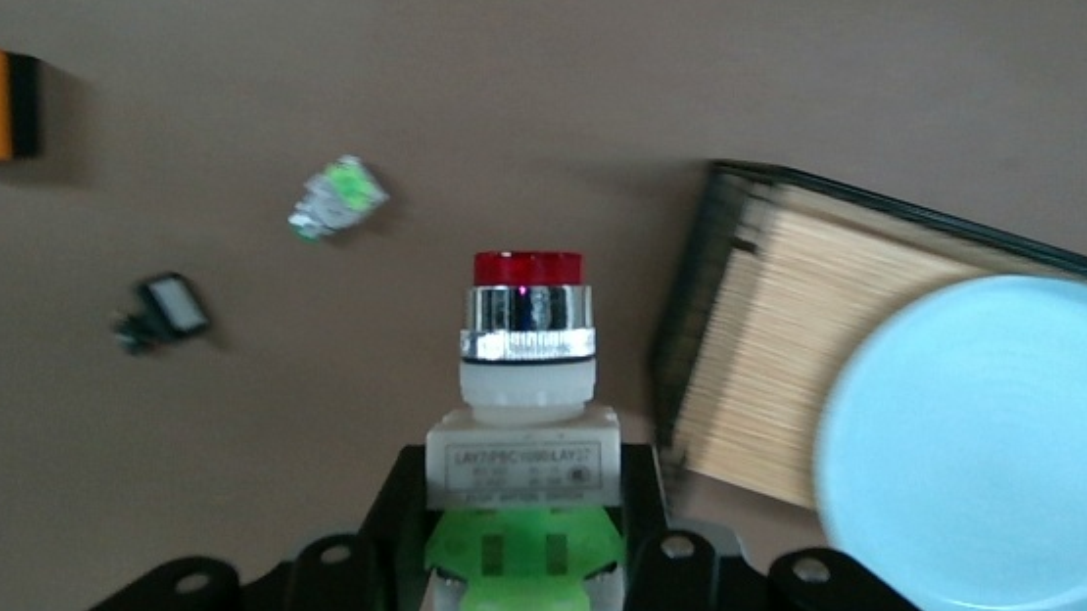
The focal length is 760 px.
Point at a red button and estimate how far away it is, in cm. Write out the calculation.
Location: (498, 269)
Endpoints: (474, 268), (580, 268)
Apparent size = 580 - 474 = 106 px
True size ≈ 2.3 cm
Depth = focal length × true size / apparent size = 760 × 2.3 / 106 = 16.5 cm
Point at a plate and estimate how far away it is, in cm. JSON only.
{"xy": [1007, 445], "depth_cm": 36.9}
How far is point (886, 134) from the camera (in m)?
0.519
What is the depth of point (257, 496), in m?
0.579
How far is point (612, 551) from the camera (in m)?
0.151
